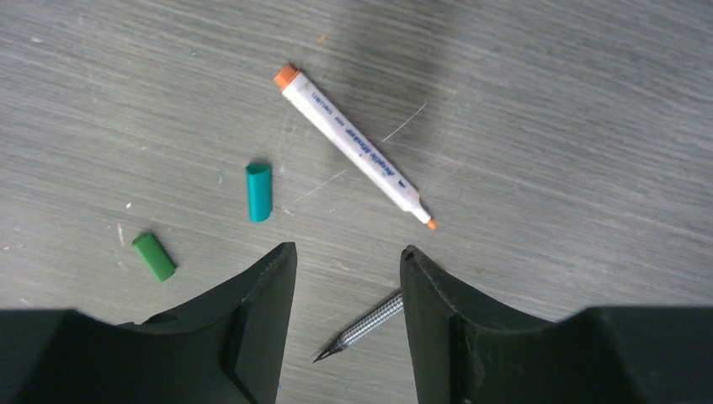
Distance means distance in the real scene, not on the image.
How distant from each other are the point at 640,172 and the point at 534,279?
0.080 metres

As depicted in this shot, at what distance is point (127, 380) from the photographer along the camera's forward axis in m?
0.044

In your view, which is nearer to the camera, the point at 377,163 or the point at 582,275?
the point at 377,163

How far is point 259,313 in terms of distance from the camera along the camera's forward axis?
92 millimetres

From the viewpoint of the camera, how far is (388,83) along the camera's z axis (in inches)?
6.65

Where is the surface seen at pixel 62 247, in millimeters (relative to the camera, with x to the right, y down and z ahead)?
(-191, 30, 232)

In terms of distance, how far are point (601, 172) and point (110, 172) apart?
26.2cm

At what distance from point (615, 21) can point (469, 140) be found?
7.4 cm

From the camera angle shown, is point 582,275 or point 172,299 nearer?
point 582,275

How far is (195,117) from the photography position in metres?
0.182

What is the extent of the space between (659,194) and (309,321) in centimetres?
21.7

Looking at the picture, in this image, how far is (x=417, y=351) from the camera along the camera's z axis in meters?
0.107

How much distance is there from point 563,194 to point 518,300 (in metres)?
0.076

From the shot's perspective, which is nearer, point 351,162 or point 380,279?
point 351,162

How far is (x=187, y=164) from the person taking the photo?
0.196 meters

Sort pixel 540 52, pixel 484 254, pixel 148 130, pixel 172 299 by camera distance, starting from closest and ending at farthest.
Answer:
pixel 540 52 → pixel 148 130 → pixel 484 254 → pixel 172 299

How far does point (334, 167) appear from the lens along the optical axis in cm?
19.2

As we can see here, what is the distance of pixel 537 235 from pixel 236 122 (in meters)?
0.174

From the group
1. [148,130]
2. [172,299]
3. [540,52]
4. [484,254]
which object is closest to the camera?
[540,52]

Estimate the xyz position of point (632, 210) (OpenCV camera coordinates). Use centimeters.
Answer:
(14.7, 0.5, 19.3)

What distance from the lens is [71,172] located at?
203mm

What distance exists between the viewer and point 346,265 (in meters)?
0.224

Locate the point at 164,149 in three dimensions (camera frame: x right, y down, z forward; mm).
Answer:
(-102, -28, 192)
